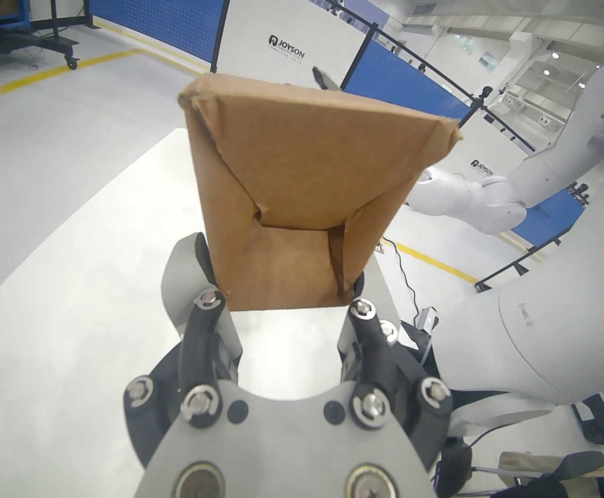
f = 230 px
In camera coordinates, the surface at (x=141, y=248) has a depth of 37.4 cm.
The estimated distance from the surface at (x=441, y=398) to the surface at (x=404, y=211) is 280.8 cm.
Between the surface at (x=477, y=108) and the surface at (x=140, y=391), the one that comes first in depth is the surface at (x=140, y=391).
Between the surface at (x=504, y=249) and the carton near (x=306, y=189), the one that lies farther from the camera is the surface at (x=504, y=249).
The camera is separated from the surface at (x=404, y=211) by 252.2 cm.
